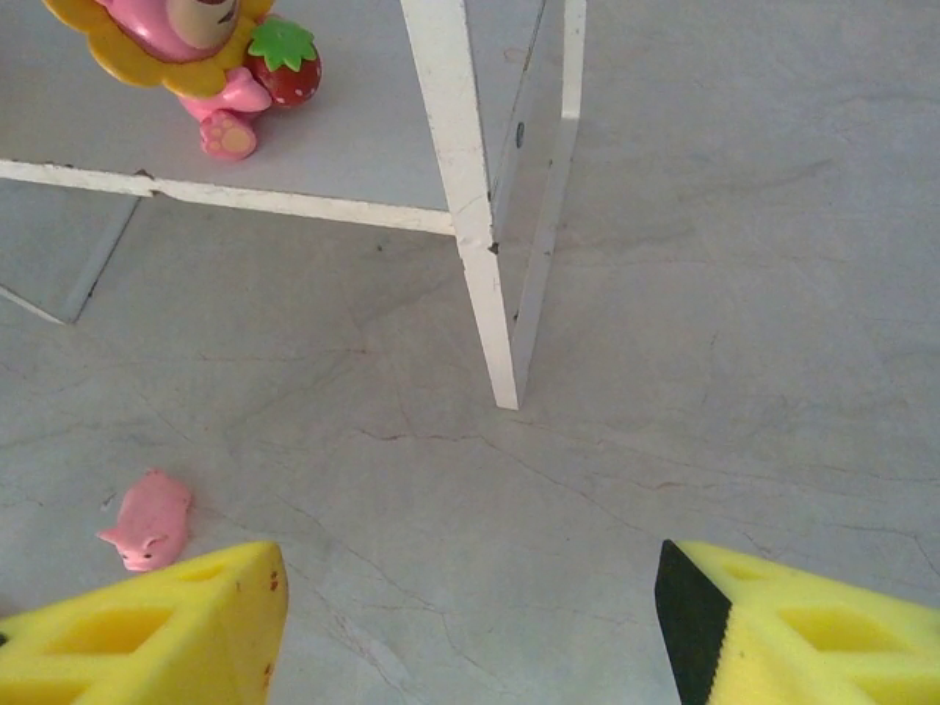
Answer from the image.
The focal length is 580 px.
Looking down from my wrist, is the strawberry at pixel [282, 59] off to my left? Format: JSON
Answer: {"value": true}
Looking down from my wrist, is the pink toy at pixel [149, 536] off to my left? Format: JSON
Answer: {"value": true}
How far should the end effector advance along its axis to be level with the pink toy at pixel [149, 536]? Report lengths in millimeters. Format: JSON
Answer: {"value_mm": 140}
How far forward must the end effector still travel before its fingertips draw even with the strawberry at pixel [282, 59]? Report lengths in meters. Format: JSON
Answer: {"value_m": 0.106}
